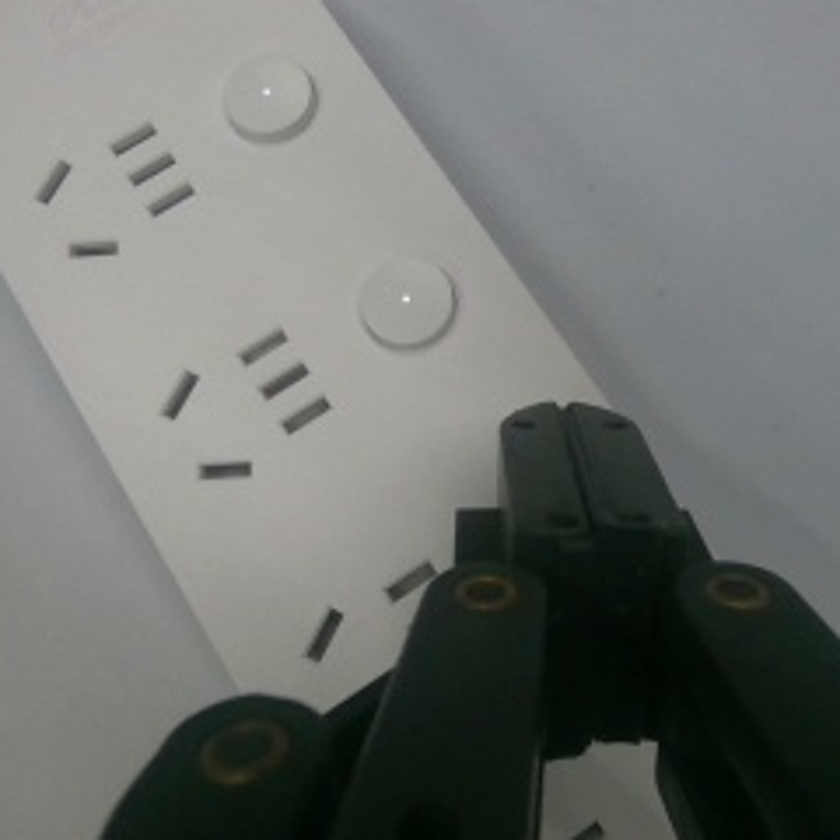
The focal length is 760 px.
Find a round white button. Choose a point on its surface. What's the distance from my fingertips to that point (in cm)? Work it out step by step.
Where the fingertips would meet: pixel (538, 464), depth ≈ 11.2 cm
Round white button: pixel (271, 85), depth ≈ 12.2 cm
Ahead = object depth - fingertip depth = 12.2 - 11.2 = 1.0 cm
Right of the fingertips ≈ -4.2 cm
Down from the fingertips ≈ -6.0 cm
Straight-line distance = √(ahead² + right² + down²) = √(1.0² + (-4.2)² + (-6.0)²) = 7.4 cm
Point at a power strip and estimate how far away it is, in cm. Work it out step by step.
Position in the image: (302, 341)
Edge pixels: (72, 394), (445, 179)
Apparent span = √((445 - 72)² + (394 - 179)²) = 431 px
Real span ≈ 6.6 cm
Distance from the camera = focal length × real span / apparent span = 760 × 6.6 / 431 = 11.6 cm
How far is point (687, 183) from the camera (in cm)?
15.4
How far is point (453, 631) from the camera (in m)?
0.064
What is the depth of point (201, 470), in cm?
11.1
